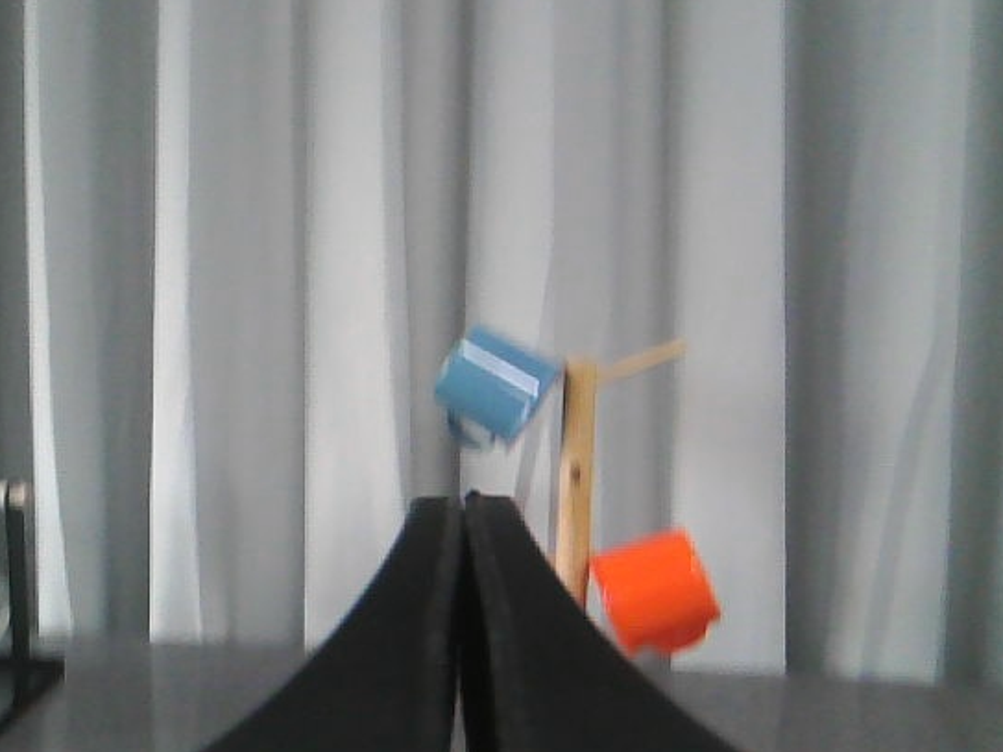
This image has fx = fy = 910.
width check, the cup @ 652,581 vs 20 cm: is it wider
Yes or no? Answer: No.
